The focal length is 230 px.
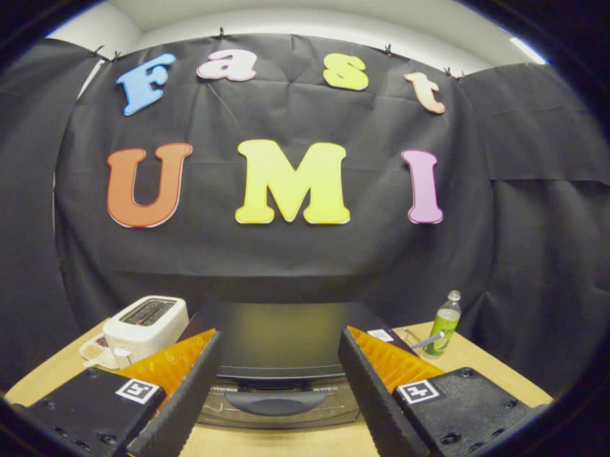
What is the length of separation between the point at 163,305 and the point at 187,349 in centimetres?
39.0

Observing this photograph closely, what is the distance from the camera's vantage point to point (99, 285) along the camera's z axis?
502 millimetres

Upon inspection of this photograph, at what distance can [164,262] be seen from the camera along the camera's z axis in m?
0.552

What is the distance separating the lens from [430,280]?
2.378 feet

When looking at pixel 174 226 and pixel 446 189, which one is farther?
pixel 446 189

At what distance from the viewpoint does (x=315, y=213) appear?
0.654m

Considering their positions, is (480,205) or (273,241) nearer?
(273,241)

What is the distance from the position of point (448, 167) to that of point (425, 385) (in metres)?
0.926

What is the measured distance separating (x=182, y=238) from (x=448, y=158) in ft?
3.232

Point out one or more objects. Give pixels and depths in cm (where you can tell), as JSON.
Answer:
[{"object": "green bottle", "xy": [443, 325], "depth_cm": 39.8}, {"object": "curved dark handle", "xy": [273, 402]}, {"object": "white slot toaster", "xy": [147, 325], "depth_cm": 29.7}, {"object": "dark toaster oven", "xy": [277, 352], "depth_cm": 24.8}]

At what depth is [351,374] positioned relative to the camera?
0.103 metres

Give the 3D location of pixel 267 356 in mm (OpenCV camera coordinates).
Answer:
(-42, 174, 236)

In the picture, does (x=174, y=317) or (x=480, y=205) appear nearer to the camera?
(x=174, y=317)

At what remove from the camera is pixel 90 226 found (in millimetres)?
494

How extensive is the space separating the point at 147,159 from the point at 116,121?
0.276 m

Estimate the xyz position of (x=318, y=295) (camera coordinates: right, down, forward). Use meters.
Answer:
(0.041, 0.215, 0.634)

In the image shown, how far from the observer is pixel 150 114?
57.1cm

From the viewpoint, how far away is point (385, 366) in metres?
0.089
